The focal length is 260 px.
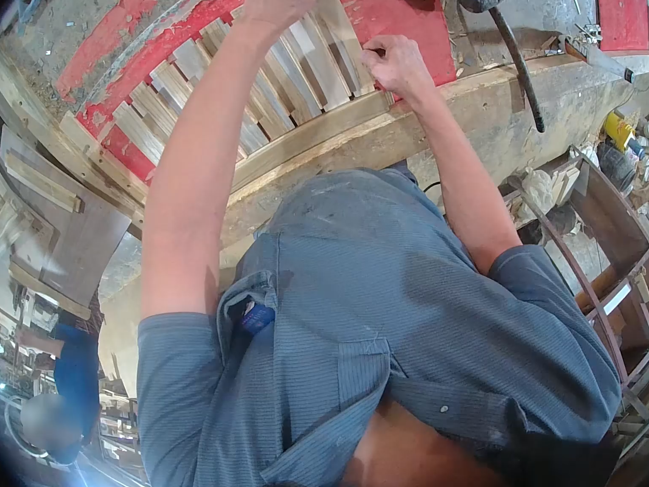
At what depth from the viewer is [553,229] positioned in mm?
1373

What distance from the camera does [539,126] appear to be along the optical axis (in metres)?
0.385

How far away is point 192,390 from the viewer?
6.06 inches

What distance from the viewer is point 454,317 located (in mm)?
171

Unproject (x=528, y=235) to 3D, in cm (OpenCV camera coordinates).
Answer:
(230.9, -7.2, 231.0)

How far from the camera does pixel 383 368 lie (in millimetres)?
142

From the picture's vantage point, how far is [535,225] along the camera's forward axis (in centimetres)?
215.9

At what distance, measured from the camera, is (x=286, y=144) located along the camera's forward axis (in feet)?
1.380

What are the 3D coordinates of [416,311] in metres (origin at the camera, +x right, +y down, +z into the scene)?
(0.068, 0.051, 0.181)

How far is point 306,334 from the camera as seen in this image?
0.177 meters

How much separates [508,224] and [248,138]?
422 mm

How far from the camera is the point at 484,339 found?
0.151 m

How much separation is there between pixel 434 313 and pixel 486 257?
0.176m

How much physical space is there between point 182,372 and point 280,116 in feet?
1.247

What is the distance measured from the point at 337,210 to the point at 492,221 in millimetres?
205

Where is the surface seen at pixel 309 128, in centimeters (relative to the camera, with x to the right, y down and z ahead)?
(-2.6, -19.0, 40.6)
